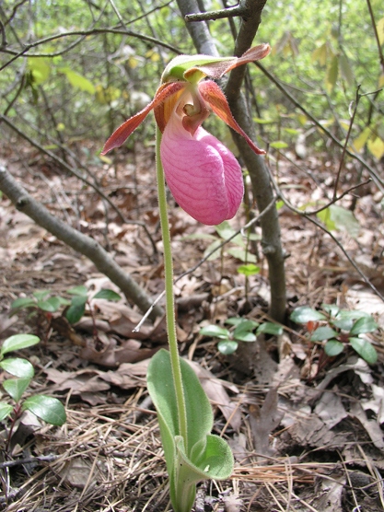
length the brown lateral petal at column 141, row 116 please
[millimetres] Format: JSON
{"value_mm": 61}
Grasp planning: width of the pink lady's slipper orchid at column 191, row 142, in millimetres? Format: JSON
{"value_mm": 91}
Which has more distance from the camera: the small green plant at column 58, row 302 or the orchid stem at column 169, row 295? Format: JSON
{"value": "small green plant"}
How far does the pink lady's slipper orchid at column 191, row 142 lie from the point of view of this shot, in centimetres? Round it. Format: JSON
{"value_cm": 24}
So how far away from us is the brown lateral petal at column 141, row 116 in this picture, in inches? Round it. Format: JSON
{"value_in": 10}
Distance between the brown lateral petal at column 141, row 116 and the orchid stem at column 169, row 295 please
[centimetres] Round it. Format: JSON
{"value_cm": 11}
